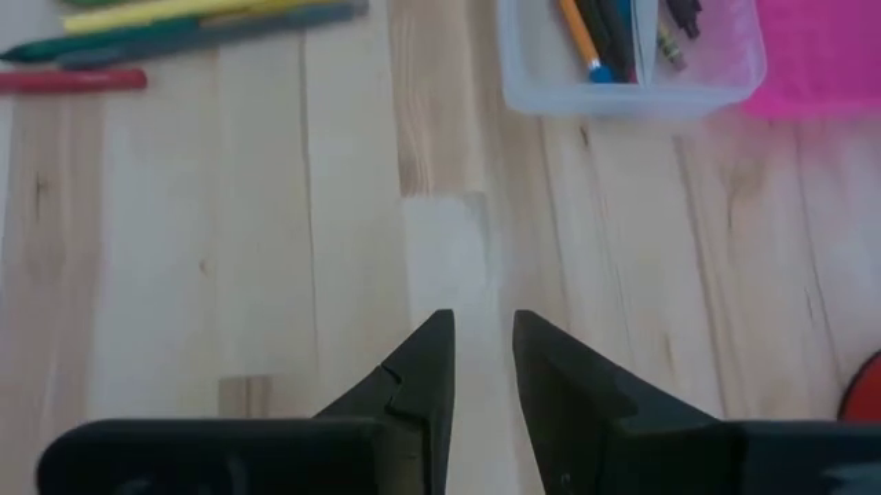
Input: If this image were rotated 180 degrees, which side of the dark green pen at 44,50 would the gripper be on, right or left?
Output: Left
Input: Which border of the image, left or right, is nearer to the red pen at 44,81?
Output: Left
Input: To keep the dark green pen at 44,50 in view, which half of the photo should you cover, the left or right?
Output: Right
